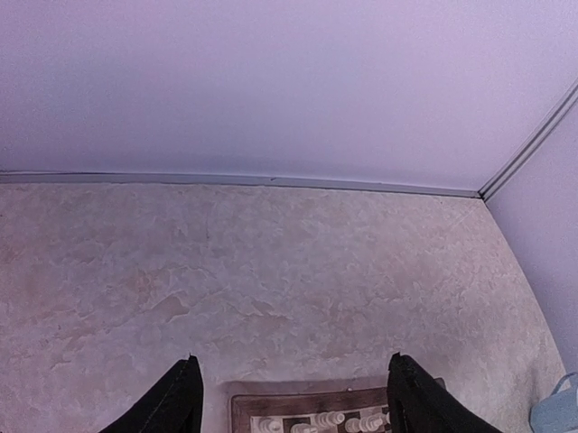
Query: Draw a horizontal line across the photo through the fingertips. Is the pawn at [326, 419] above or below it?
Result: Below
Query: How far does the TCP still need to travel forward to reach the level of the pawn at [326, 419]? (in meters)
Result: 0.105 meters
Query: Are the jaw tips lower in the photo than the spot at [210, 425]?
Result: No
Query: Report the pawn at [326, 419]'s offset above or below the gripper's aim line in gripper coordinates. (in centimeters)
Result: Down: 23.7 centimeters
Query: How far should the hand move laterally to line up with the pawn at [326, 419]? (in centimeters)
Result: Right: 3.8 centimeters
